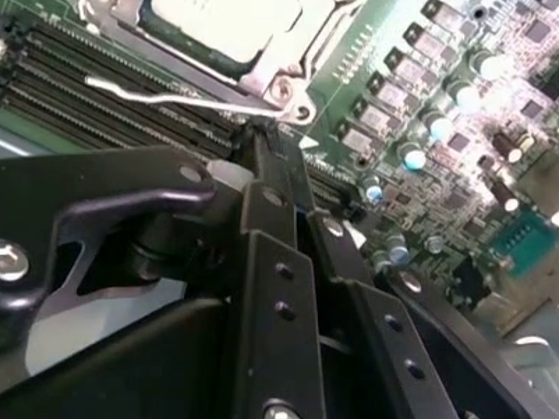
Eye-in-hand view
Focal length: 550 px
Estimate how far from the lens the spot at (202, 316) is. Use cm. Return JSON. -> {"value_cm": 8.7}
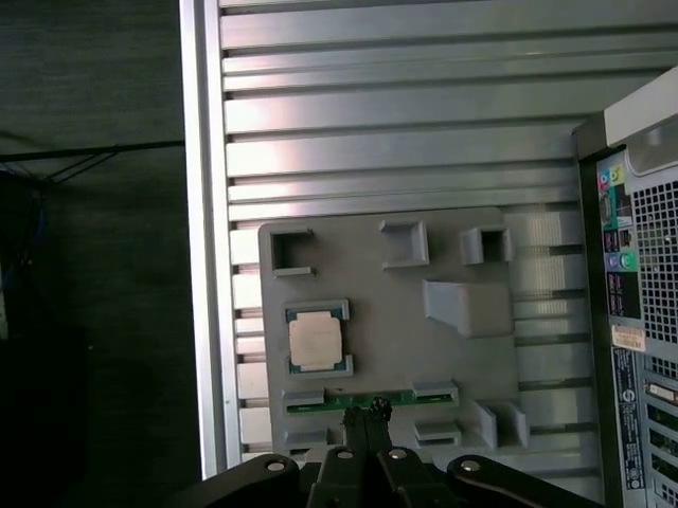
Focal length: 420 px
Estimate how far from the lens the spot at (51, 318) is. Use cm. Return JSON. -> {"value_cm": 120.7}
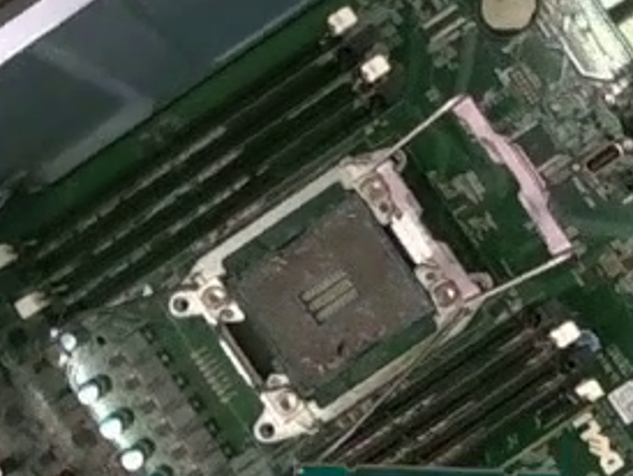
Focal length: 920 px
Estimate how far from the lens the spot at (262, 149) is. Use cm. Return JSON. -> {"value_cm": 33.8}
